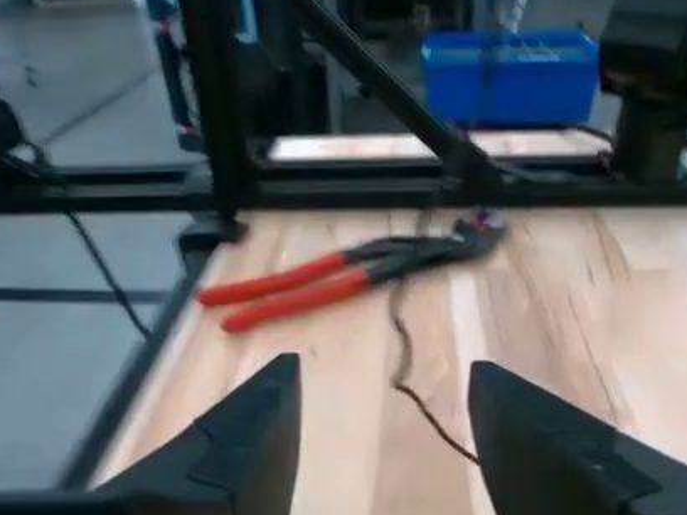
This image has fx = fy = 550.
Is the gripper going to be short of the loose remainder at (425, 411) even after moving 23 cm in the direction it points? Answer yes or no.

no

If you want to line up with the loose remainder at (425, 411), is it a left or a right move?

right

